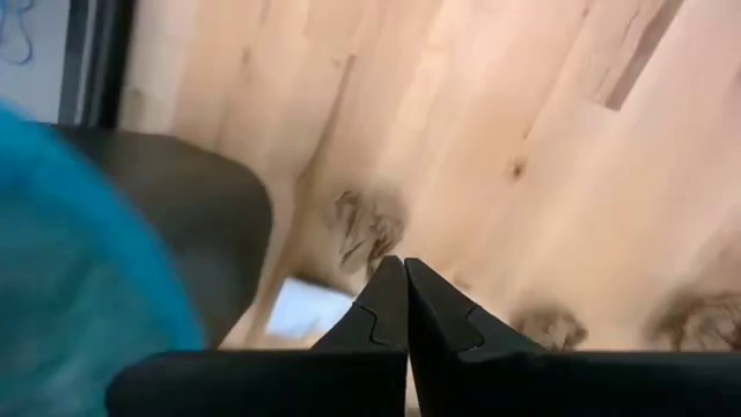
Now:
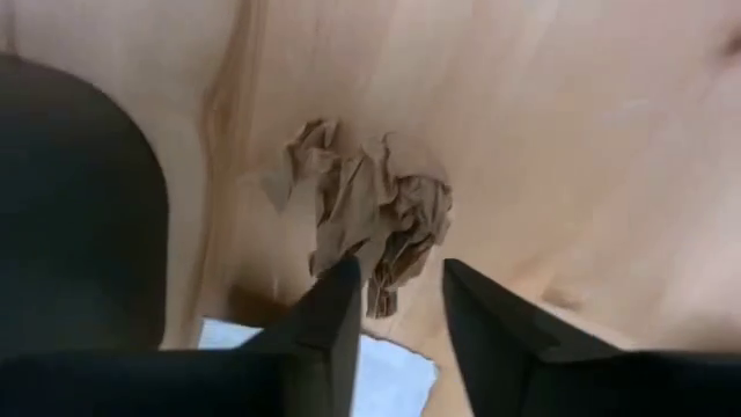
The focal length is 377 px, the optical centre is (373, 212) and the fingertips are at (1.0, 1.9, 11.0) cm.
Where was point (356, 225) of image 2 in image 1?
[361, 233]
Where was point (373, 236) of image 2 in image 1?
[366, 240]
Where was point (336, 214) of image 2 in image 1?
[352, 232]
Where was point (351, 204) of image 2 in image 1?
[358, 228]
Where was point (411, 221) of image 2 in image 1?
[383, 234]
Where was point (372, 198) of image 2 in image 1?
[367, 223]
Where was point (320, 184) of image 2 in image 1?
[347, 218]
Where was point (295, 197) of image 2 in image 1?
[336, 224]
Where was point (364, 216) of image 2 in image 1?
[363, 231]
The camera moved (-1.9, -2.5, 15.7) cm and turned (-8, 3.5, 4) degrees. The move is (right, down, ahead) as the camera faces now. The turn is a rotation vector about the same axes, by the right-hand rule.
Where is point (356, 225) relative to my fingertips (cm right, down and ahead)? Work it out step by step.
Same point in image 1: (361, 233)
Lens distortion: small
With the camera's turn undone = (361, 233) rotated by (8, -3.5, -4) degrees = (337, 182)
Parallax in y = 182 − 225 = -43 px
Pixels from centre = 182 − 212 = -30 px
Depth = (focal length × move down − pixels from centre × move ahead) / parallax = (377 × (-2.5) − (-30) × 15.7) / (-43) = (-942.5 − (-471)) / (-43) = -471.5 / (-43) = 11.0 cm
Right of the camera = (x − centre x) × depth / focal length = (356 − 373) × 11.0 / 377 = -0.5 cm
Down from the camera = (y − centre y) × depth / focal length = (225 − 212) × 11.0 / 377 = 0.4 cm
Offset = (right, down, depth) − fingertips = (-0.5, 0.4, 11.0) − (1.0, 1.9, 11.0) = (-1.5, -1.5, 0.0) cm
If I closed now, would that point be between the fingertips? maybe
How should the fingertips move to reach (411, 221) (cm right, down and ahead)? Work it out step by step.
Same point in image 1: (383, 234)
Lens distortion: small
With the camera's turn undone = (383, 234) rotated by (8, -3.5, -4) degrees = (360, 181)
Parallax in x = 360 − 411 = -51 px
Pixels from centre = 360 − 373 = -13 px
Depth = (focal length × move right − pixels from centre × move ahead) / parallax = (377 × (-1.9) − (-13) × 15.7) / (-51) = (-716.3 − (-204.1)) / (-51) = -512.2 / (-51) = 10.0 cm
Right of the camera = (x − centre x) × depth / focal length = (411 − 373) × 10.0 / 377 = 1.0 cm
Down from the camera = (y − centre y) × depth / focal length = (221 − 212) × 10.0 / 377 = 0.2 cm
Offset = (right, down, depth) − fingertips = (1.0, 0.2, 10.0) − (1.0, 1.9, 11.0) = (0.0, -1.7, -1.0) cm
If I closed now, would that point be between the fingertips? no
